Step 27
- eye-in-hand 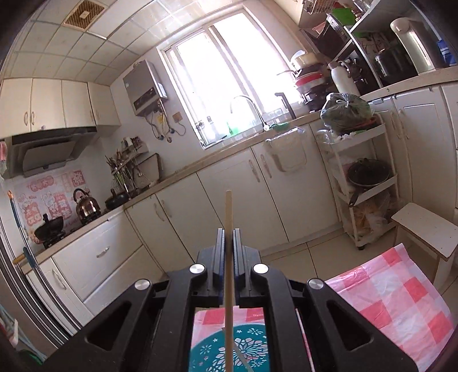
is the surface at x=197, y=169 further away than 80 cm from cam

Yes.

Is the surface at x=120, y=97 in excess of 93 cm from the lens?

Yes.

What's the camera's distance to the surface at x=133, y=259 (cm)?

116.6 cm.

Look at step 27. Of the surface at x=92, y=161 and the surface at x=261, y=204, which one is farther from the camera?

The surface at x=92, y=161.

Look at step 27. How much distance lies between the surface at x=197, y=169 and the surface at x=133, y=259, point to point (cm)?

88.5 cm.

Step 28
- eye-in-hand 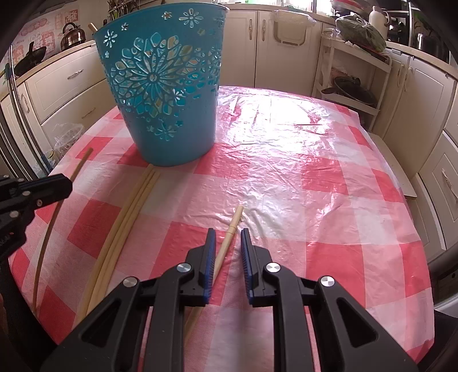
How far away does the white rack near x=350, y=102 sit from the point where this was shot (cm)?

64.6 cm.

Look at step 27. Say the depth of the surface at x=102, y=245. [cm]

96.4 cm.

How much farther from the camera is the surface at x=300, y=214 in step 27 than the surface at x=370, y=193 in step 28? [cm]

87.3 cm.

